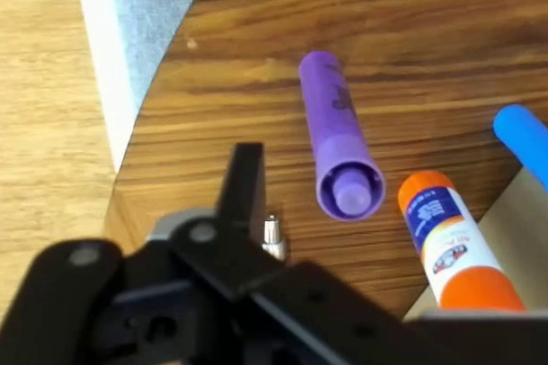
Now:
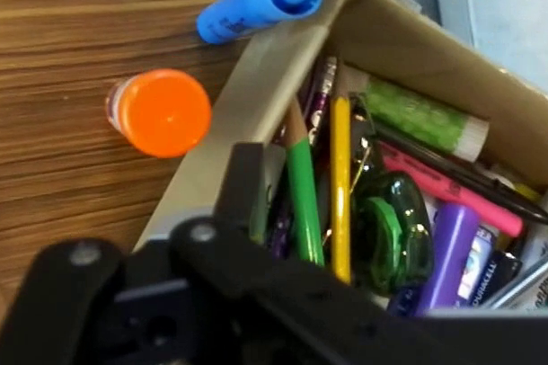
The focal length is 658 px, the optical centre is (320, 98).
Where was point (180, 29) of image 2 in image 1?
[475, 127]
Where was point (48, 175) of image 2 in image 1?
[346, 249]
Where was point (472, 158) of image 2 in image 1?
out of view
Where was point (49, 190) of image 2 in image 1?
[345, 260]
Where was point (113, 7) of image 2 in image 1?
[416, 107]
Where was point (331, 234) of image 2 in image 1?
out of view
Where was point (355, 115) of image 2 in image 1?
out of view
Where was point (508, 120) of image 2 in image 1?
out of view
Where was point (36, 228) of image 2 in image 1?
hidden
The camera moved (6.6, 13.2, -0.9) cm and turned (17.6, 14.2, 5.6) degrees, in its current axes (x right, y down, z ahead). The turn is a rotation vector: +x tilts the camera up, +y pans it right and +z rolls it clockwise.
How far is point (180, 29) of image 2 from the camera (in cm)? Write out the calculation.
Same point in image 1: (475, 127)
Lens distortion: small
With the camera's turn undone = (475, 127) rotated by (-17.6, -14.2, -5.6) degrees = (325, 328)
Disparity in y = 328 - 29 = 299 px
Pixels from centre = 328 - 98 = 230 px
Depth = (focal length * move down - pixels from centre * move ahead) / disparity = (658 * 13.2 - 230 * (-0.9)) / 299 = (8685.6 - (-207)) / 299 = 8892.6 / 299 = 29.7 cm
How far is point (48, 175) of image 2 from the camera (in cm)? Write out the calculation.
Same point in image 1: (346, 249)
Lens distortion: small
With the camera's turn undone = (346, 249) rotated by (-17.6, -14.2, -5.6) degrees = (200, 497)
Disparity in y = 497 - 175 = 322 px
Pixels from centre = 497 - 98 = 399 px
Depth = (focal length * move down - pixels from centre * move ahead) / disparity = (658 * 13.2 - 399 * (-0.9)) / 322 = (8685.6 - (-359.1)) / 322 = 9044.7 / 322 = 28.1 cm
